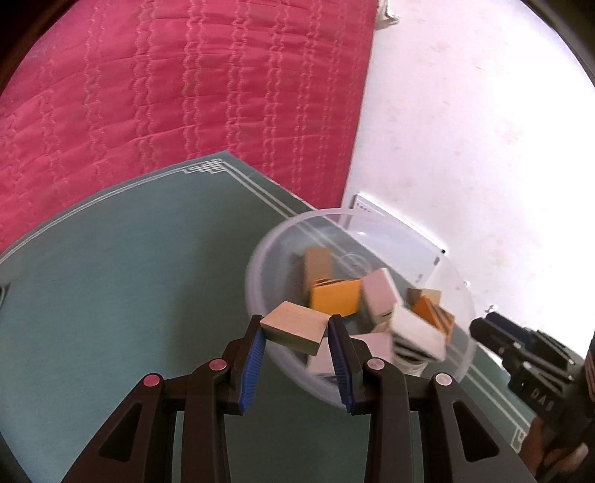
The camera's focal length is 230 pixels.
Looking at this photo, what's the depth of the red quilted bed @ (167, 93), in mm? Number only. 291
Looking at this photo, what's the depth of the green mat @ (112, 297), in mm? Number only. 172
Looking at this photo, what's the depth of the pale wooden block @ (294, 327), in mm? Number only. 105
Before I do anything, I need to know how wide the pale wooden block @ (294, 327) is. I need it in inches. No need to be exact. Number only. 1
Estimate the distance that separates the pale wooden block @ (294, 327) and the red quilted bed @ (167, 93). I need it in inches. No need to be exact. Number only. 18
